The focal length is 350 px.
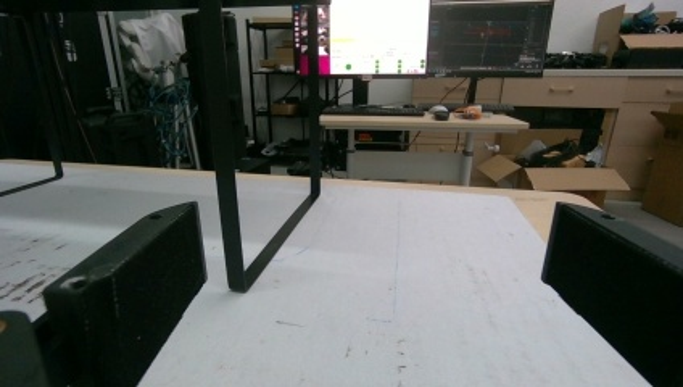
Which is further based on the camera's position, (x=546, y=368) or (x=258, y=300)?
(x=258, y=300)

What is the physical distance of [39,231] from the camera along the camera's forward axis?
31.4cm

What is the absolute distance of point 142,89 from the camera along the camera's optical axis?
7.830 ft

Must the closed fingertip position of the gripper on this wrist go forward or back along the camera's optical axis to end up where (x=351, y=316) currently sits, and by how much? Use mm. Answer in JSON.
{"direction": "forward", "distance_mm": 95}

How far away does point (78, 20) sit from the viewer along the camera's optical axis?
1930 mm

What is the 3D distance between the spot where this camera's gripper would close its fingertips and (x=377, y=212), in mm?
253

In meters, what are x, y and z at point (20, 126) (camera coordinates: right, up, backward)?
(-1.529, 0.315, -1.657)

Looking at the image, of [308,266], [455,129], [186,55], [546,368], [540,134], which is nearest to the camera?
[546,368]

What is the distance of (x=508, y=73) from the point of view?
1.539 m

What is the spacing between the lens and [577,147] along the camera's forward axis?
82.88 inches

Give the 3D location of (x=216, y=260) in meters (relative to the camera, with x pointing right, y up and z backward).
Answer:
(-0.095, -0.052, -0.267)

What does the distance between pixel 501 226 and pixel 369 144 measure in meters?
2.062

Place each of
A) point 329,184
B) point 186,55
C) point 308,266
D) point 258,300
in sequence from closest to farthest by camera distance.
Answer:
point 258,300 → point 308,266 → point 329,184 → point 186,55

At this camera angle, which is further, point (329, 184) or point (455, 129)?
point (455, 129)

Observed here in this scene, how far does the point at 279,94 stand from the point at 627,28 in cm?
264.3

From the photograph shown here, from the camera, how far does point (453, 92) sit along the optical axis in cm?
233.4

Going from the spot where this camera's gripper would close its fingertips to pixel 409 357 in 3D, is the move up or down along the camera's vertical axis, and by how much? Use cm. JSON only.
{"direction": "down", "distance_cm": 7.7}

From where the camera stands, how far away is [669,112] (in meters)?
2.036

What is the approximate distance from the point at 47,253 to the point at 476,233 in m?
0.358

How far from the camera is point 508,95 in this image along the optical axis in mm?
2210

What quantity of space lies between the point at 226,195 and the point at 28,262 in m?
0.184

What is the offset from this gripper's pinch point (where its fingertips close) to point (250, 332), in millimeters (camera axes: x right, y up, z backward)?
(-59, -71, -82)

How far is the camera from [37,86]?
0.430 metres

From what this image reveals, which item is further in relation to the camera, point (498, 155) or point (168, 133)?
point (168, 133)

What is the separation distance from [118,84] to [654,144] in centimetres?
335.6

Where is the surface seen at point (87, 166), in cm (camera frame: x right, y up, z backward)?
(-38.4, 3.9, -52.6)

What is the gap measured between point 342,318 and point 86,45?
2.487m
